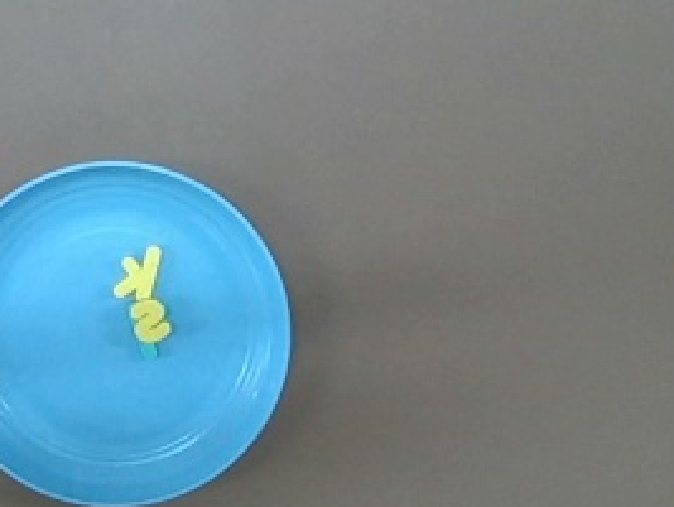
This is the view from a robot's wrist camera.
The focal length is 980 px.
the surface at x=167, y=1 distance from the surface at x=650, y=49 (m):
0.282
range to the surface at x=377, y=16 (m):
0.567
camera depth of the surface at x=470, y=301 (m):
0.602
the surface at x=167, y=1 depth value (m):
0.541
